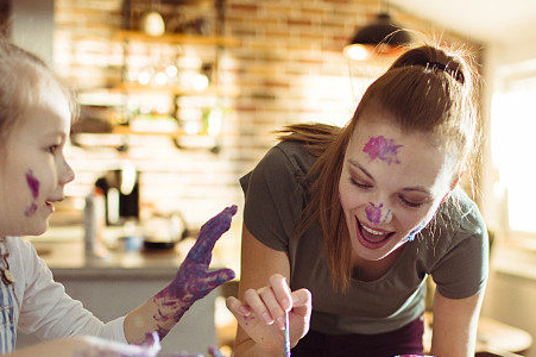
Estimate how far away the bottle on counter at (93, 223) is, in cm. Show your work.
Edges: (93, 187), (96, 259)
Actual size ~ 32.0 cm
Apparent size = sqrt((96 - 93)**2 + (259 - 187)**2) = 72 px
Focal length ~ 760 px
Distance = focal length * actual size / apparent size = 760 * 32.0 / 72 = 337.8 cm
